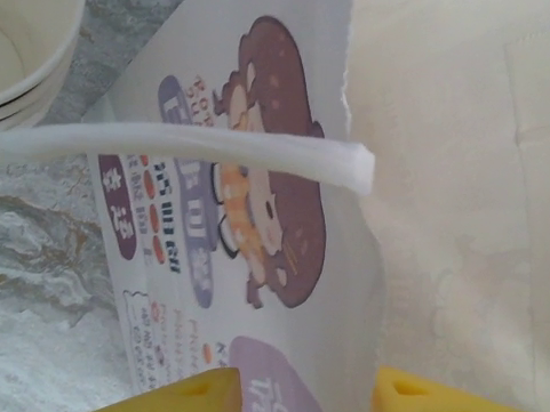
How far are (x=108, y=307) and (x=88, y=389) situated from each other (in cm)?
5.4

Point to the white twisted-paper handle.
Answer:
(151, 145)

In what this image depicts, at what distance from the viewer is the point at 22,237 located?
0.922 feet

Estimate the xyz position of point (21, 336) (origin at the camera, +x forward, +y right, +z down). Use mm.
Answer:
(277, -156, 80)

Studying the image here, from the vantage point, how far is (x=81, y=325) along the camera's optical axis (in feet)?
0.966

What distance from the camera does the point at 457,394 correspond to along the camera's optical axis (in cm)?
7.3

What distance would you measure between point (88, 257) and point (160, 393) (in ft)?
0.803

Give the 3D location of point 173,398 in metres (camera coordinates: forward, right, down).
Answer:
(0.075, -0.017, 0.033)

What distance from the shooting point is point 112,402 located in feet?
0.986

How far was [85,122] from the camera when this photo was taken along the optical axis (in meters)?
0.287

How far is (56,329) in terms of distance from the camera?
287 millimetres

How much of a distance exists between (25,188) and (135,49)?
0.398ft

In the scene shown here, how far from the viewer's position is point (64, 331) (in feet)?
0.948

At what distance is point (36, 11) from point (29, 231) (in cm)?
14.9

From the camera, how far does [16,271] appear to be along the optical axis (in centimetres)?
27.9

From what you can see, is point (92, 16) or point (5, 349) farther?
point (92, 16)
